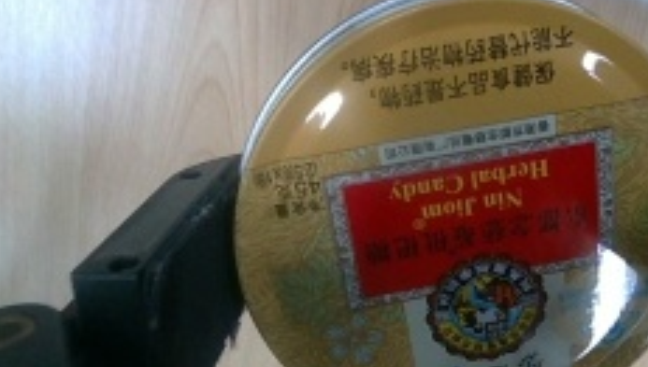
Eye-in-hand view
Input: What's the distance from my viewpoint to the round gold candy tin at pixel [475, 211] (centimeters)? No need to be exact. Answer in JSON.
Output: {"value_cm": 8}
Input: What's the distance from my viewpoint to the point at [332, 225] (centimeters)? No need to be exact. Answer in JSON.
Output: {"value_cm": 8}
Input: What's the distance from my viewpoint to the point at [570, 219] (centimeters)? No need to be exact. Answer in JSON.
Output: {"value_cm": 8}
